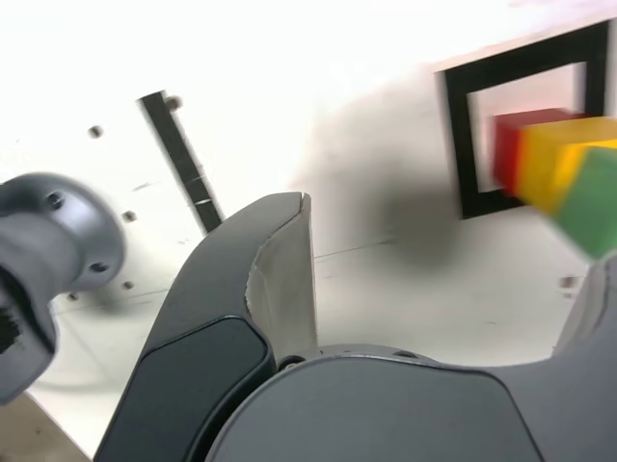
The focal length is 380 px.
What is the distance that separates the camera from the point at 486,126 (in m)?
0.243

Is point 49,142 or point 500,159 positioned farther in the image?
point 49,142

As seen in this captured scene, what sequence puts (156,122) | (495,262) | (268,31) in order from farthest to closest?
(495,262) → (156,122) → (268,31)

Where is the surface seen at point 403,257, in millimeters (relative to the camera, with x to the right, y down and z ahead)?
(77, 20, 295)

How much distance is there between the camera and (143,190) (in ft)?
0.922

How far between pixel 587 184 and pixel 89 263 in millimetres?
322

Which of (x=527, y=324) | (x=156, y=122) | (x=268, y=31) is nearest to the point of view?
(x=268, y=31)

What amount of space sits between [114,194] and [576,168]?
292 mm

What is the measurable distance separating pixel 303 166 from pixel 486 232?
14.5 centimetres

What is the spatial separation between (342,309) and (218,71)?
0.208 metres

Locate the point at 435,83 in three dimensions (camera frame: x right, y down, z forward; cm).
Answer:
(8.1, -9.2, 23.3)

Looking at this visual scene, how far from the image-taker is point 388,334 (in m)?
0.335

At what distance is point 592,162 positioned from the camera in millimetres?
158

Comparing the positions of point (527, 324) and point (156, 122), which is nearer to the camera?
point (156, 122)

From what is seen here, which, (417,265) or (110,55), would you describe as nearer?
(110,55)

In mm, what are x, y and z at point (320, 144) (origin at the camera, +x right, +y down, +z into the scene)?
(10, -59, 256)

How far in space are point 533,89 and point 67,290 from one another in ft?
1.205

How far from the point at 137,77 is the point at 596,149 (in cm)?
25.6

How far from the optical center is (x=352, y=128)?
249 mm

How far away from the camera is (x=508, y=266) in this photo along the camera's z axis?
292 mm

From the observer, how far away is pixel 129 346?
1.191ft

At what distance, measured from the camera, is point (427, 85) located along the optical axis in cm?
23.3

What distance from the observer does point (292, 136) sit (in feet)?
0.834
